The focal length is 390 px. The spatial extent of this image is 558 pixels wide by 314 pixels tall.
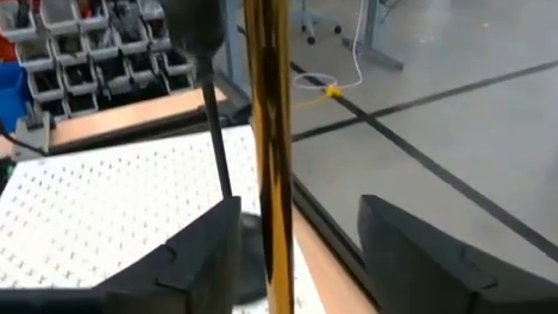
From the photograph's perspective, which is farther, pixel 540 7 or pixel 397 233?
pixel 540 7

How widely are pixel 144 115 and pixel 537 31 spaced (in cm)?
363.4

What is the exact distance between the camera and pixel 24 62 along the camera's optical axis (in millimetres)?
1815

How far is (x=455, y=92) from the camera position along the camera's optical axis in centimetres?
243.2

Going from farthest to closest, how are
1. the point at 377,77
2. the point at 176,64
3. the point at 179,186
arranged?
1. the point at 377,77
2. the point at 176,64
3. the point at 179,186

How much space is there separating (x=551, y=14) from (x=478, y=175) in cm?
275.6

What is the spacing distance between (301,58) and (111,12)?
1482mm

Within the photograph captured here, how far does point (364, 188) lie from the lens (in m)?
1.75

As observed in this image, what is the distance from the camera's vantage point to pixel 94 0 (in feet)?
6.09

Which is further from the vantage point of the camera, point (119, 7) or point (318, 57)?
point (318, 57)

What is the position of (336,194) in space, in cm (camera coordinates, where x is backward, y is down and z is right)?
(-172.5, 16.4, 25.0)

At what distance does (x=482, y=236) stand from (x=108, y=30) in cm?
194.3

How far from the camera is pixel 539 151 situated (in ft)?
6.33

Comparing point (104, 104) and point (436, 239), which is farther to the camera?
point (104, 104)

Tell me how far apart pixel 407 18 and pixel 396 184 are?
247.7 cm

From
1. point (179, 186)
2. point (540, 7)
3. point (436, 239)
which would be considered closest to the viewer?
point (436, 239)

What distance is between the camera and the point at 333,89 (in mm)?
2514

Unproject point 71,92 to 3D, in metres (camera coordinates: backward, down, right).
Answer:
(-1.952, -0.340, -1.085)

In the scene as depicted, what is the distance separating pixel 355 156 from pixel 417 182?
0.32 m

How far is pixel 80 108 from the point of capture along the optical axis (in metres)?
2.04

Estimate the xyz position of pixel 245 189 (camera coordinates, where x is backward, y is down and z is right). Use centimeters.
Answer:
(-30.1, 2.5, -2.6)

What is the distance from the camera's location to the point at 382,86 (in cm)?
253.8

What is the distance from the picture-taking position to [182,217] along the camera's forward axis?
0.28 meters
